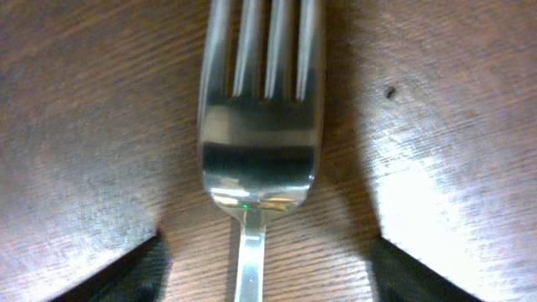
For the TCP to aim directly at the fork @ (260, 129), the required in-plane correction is 0.1 centimetres left and 5.0 centimetres up.
